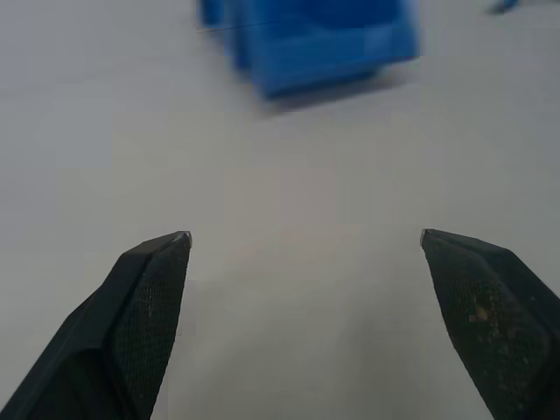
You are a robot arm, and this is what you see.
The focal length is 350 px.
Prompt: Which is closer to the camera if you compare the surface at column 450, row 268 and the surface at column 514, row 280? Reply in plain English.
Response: The surface at column 514, row 280, by the look of it.

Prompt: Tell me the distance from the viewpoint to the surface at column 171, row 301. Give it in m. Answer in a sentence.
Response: Its depth is about 0.09m.

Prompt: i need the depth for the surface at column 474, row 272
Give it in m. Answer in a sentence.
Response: I'd say 0.08m.

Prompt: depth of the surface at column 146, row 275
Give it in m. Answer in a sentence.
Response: I'd say 0.07m.

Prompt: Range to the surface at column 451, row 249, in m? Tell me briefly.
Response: Roughly 0.09m.

